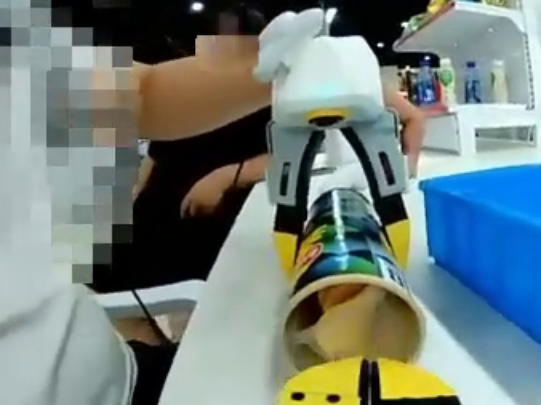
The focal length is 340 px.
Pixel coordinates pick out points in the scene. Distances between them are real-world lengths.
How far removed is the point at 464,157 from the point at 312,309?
0.915 meters

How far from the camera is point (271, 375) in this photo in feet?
0.587

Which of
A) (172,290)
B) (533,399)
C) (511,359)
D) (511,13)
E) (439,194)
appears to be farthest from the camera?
(511,13)

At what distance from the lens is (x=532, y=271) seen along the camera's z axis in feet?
0.430

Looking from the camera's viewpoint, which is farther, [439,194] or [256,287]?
[256,287]

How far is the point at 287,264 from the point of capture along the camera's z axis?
0.890ft

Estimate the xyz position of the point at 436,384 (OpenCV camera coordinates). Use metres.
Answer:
(0.043, 0.053, 0.077)

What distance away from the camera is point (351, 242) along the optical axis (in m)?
0.174

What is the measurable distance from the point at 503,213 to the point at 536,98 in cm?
113.3

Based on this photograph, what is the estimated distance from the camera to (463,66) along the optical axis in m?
1.217

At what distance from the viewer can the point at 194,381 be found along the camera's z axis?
0.602ft

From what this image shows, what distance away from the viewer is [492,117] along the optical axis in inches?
35.51

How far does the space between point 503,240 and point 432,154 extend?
992 millimetres

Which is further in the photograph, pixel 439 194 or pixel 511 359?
pixel 439 194

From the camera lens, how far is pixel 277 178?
0.269 m

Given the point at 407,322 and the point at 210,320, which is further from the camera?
the point at 210,320

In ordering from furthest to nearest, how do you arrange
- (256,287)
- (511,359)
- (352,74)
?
(256,287)
(352,74)
(511,359)

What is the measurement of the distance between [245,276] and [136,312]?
253 millimetres

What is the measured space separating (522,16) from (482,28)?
173 mm

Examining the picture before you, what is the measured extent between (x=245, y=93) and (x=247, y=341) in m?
0.243

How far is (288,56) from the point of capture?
198mm

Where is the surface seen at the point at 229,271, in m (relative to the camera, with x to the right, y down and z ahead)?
(-0.046, 0.072, 0.358)

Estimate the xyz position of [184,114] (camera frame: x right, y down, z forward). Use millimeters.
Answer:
(-100, -95, 364)
